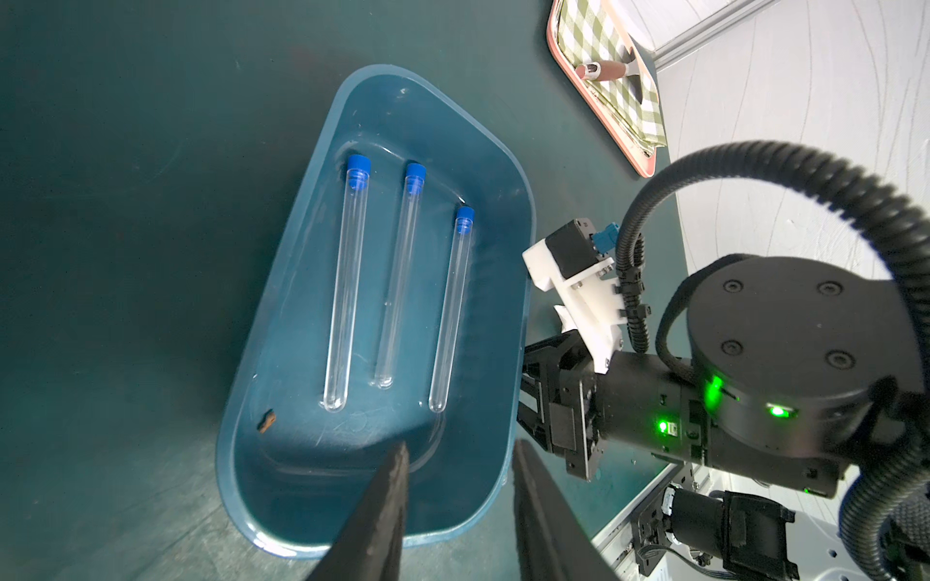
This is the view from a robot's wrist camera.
[INFO] fingertip-to-blue tub at pixel (311, 452) distance: 5.5 inches
